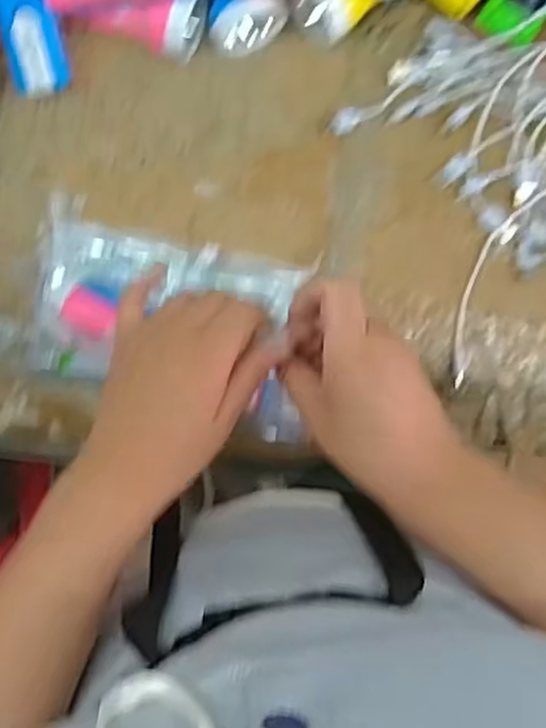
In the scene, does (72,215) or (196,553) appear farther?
(72,215)

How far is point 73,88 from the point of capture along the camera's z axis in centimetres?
54.3

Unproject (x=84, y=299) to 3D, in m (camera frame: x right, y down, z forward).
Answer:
(-0.134, -0.047, 0.505)

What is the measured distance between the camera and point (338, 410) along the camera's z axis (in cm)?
39.3

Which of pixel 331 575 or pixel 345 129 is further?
pixel 345 129

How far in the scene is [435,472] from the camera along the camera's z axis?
15.16 inches

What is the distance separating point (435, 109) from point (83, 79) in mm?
274

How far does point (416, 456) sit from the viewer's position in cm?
38.7

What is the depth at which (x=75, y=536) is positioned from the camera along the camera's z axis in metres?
0.368

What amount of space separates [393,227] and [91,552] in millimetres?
326

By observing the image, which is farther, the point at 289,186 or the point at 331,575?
the point at 289,186

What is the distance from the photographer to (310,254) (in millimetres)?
556

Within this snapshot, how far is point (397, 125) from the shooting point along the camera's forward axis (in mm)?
547

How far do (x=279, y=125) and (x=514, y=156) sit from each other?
17.6 centimetres

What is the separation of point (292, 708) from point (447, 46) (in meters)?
0.476

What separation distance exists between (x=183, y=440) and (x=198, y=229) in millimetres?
221

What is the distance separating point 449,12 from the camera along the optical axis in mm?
532

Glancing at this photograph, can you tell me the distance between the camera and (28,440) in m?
0.552

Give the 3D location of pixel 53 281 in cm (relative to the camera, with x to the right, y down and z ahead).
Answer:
(-17.0, -6.5, 54.5)

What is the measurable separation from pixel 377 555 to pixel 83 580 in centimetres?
14.4

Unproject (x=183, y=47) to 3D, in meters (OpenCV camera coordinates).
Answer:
(-0.066, -0.237, 0.512)
